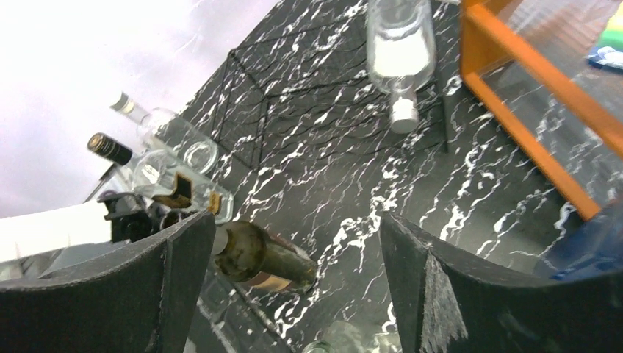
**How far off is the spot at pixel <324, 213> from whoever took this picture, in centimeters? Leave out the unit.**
56.4

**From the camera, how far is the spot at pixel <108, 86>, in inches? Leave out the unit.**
29.1

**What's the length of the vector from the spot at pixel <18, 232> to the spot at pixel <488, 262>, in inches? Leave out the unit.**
24.3

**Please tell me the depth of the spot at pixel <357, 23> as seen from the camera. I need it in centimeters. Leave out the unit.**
72.7

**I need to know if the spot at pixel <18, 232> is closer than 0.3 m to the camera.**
no

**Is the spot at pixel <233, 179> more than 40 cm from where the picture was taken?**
yes

